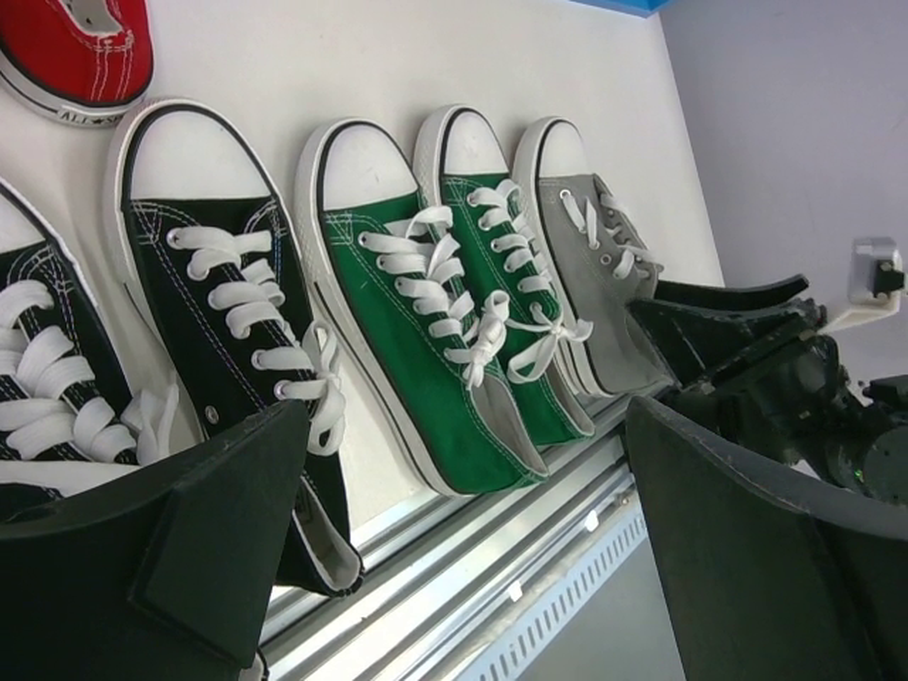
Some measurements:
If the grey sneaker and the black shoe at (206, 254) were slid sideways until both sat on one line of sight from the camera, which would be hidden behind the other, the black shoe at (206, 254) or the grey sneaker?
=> the grey sneaker
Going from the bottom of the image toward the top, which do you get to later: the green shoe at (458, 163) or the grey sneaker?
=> the green shoe
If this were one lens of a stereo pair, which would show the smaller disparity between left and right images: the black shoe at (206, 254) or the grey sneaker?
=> the grey sneaker
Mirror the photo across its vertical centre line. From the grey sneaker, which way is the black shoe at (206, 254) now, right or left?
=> right
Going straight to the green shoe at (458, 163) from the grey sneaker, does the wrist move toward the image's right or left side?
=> left
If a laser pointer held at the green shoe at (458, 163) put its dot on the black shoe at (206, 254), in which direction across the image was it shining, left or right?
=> left
